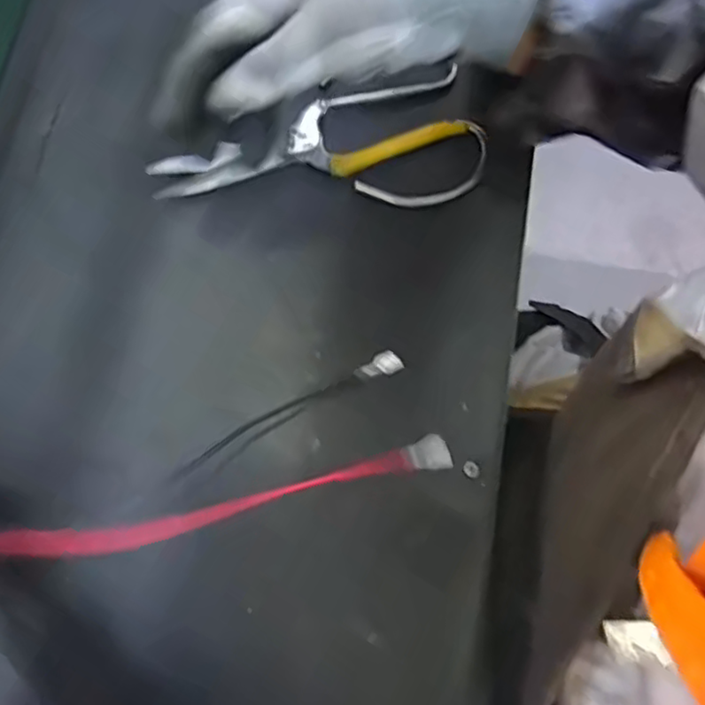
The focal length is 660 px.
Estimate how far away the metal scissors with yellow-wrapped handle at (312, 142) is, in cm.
40.4
